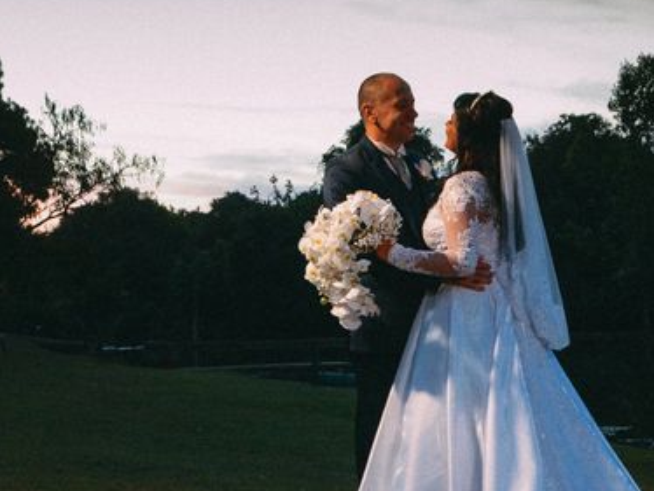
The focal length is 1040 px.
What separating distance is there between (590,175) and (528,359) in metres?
61.8

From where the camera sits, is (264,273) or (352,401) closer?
(352,401)

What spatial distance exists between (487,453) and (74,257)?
4049cm

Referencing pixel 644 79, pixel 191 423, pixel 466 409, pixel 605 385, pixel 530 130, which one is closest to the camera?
pixel 466 409

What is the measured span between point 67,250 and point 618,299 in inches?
1400

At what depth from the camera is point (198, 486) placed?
9.83 metres

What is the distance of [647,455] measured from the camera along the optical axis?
14.3 metres

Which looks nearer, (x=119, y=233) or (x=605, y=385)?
(x=605, y=385)

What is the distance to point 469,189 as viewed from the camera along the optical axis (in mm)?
6096

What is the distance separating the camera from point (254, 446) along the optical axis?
1409 centimetres

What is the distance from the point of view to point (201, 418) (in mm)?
17741

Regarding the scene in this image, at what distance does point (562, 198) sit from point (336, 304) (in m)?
64.1

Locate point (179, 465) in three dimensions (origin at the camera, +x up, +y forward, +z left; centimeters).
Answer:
(-247, 1154, 166)

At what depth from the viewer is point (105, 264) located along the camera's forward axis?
2492 inches

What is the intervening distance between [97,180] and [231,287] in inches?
843

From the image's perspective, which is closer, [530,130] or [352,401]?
[352,401]

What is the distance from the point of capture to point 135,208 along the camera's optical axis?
69558 mm

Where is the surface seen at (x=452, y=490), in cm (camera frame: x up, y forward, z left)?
(-137, 572, -70)

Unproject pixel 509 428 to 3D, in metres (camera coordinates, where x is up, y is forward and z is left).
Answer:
(-1.03, 5.74, -1.02)

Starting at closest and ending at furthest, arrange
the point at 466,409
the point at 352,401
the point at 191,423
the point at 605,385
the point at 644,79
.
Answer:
the point at 466,409 → the point at 191,423 → the point at 352,401 → the point at 605,385 → the point at 644,79

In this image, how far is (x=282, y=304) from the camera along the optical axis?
66160mm

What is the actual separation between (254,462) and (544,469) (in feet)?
23.3

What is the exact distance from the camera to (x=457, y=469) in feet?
18.9
